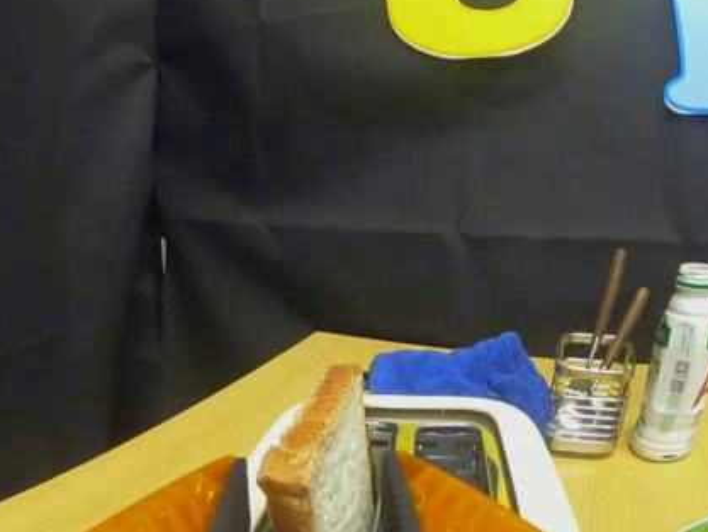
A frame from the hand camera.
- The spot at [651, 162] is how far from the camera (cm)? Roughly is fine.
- 62 centimeters
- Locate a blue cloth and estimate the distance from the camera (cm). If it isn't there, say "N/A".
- [464, 373], 53 centimeters
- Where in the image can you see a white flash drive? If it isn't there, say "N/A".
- N/A
